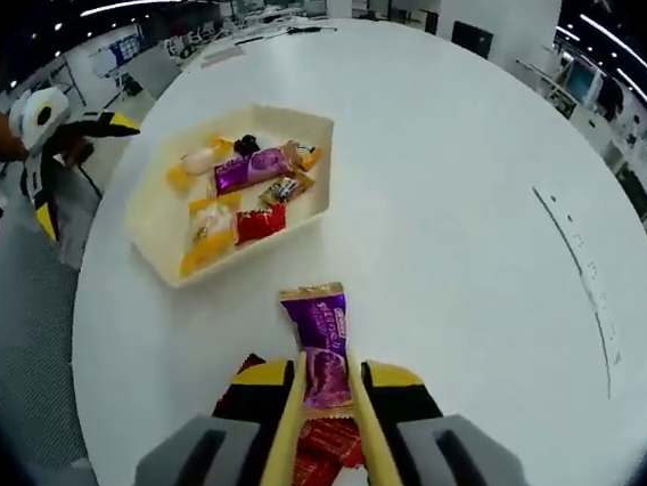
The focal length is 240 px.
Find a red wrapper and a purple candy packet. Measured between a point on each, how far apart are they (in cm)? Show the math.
Red wrapper: pixel (261, 223), depth ≈ 17.0 cm
Purple candy packet: pixel (317, 308), depth ≈ 15.0 cm
Difference in the image plane ≈ 7.1 cm
Depth difference = 17.0 - 15.0 = 2.0 cm
Straight-line distance = √(difference in the image plane² + depth difference²) = √(7.1² + 2.0²) = 7.4 cm
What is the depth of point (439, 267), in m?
0.169
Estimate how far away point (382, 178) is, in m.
0.212
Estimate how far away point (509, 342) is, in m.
0.137
